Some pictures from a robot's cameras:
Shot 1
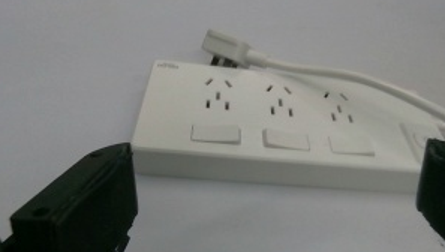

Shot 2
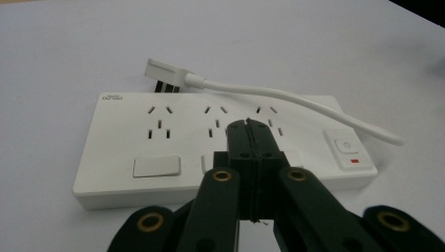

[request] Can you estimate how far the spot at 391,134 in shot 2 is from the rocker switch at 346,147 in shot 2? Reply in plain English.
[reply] Approximately 1.3 inches.
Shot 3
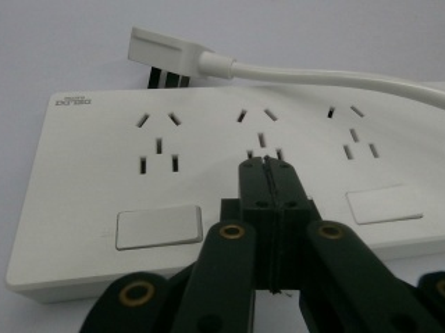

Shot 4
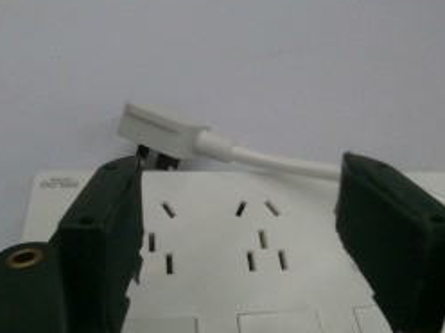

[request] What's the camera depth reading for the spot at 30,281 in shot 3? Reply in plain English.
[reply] Looks like 3.8 inches.
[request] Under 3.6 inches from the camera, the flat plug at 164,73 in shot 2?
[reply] no
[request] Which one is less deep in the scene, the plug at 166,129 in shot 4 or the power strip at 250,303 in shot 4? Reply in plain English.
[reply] The power strip, by the look of it.
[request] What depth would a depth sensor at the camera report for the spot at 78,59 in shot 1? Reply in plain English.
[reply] It's roughly 10.8 inches from the lens.
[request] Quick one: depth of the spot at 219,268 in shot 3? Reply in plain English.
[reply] The camera is 2.4 inches from the spot at 219,268 in shot 3.
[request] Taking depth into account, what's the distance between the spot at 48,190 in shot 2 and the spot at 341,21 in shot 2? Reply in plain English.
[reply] Straight line: 18.1 inches.
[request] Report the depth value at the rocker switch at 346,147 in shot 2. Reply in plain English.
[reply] 7.1 inches from the camera.
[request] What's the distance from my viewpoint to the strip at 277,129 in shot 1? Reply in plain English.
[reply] Approximately 8.3 inches.
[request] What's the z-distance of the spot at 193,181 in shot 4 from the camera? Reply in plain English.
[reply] The camera is 6.7 inches from the spot at 193,181 in shot 4.
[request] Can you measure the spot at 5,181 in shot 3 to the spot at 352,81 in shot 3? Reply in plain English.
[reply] Looks like 6.4 inches.
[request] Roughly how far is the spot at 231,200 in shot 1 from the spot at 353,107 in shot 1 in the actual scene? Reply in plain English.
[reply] That's roughly 4.5 inches.
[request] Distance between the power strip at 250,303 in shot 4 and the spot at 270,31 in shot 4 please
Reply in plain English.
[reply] Roughly 8.5 inches in a straight line.
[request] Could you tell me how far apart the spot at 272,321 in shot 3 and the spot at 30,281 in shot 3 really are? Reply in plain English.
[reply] It's about 3.3 inches.
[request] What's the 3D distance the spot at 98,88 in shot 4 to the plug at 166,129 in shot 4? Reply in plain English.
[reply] Just about 3.3 inches.
